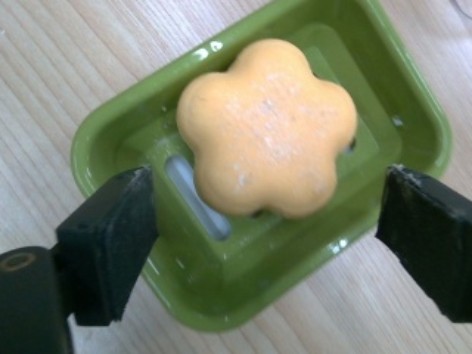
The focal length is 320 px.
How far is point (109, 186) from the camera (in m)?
0.080
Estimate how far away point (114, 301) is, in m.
0.067
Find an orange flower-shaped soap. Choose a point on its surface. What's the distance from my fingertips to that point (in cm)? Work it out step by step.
Where the fingertips would meet: at (275, 195), depth ≈ 11.2 cm
Orange flower-shaped soap: at (267, 136), depth ≈ 10.3 cm
Forward = object depth − fingertip depth = 10.3 − 11.2 = -0.9 cm
Right of the fingertips ≈ -0.3 cm
Down from the fingertips ≈ -1.9 cm
Straight-line distance = √(forward² + right² + down²) = √((-0.9)² + (-0.3)² + (-1.9)²) = 2.1 cm
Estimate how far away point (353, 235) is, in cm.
10.9
